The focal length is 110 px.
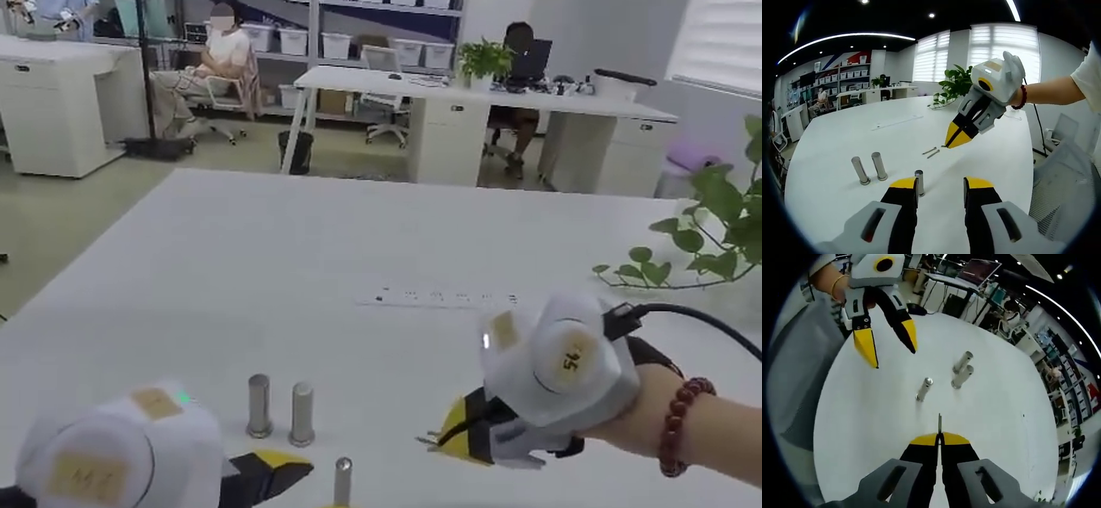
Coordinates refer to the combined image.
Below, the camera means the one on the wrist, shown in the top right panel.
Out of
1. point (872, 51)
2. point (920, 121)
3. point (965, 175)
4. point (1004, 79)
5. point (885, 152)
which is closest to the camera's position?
point (1004, 79)

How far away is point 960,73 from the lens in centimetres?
82.9

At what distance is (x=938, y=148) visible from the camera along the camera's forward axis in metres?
0.353

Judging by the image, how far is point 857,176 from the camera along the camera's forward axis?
0.198m

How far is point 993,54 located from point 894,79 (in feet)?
15.766

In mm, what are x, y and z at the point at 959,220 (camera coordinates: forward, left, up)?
(144, -35, -158)

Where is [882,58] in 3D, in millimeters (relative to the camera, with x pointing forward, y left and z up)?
(4087, 2748, 3422)

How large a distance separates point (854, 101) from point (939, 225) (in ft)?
15.951

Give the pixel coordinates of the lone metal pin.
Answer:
[919,181]

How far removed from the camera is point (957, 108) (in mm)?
897

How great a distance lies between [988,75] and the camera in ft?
0.424

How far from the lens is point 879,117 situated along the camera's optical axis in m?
0.567

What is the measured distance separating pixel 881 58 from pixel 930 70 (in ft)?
9.653

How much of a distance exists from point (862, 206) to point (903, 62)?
560.6 cm

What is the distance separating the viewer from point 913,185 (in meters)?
0.089

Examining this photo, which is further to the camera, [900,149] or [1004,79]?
[900,149]

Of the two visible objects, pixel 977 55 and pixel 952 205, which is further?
pixel 977 55

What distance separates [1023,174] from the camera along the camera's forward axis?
0.244 metres
